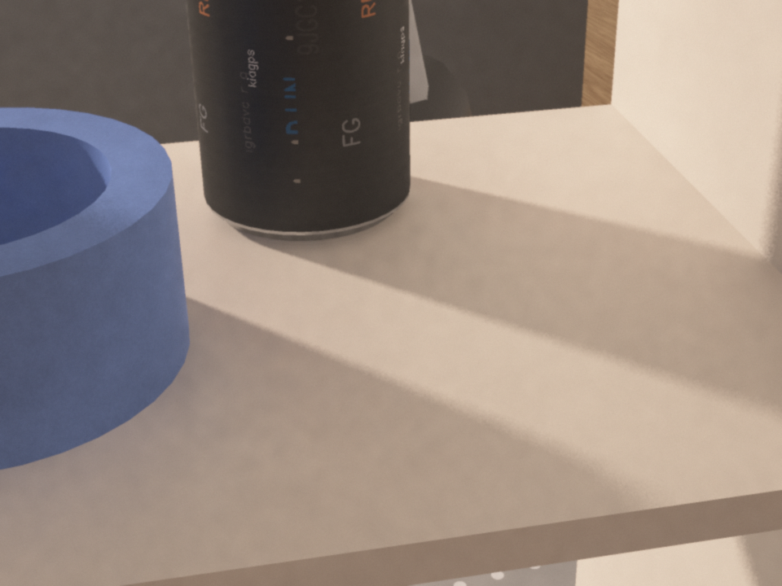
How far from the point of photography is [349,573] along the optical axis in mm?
265

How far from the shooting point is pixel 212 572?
25.7cm

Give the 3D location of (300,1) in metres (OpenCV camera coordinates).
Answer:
(-0.024, -0.079, 0.347)

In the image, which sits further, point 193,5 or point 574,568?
point 574,568

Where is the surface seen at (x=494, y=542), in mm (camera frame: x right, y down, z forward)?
(22, 53, 269)

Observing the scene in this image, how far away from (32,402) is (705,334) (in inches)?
6.73

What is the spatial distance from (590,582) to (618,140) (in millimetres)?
223

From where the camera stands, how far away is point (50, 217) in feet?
1.157

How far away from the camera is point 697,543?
0.448 m

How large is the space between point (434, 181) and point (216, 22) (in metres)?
0.100

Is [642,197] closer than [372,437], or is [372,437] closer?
[372,437]

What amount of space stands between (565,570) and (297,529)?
0.411 m

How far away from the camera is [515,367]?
0.323 metres

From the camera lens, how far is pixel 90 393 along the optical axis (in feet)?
0.959

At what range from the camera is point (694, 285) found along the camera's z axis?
359 mm

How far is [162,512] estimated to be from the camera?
0.274 m

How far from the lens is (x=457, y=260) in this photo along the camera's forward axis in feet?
1.229

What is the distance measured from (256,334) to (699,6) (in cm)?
17.6

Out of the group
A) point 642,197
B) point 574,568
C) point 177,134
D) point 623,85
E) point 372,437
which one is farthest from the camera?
point 177,134

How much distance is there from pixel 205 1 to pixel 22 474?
0.145 m

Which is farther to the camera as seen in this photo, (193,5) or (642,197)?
(642,197)

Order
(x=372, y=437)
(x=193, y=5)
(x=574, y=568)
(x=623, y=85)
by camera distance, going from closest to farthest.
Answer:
(x=372, y=437) < (x=193, y=5) < (x=623, y=85) < (x=574, y=568)

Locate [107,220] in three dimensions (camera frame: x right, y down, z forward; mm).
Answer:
(-65, -17, 291)
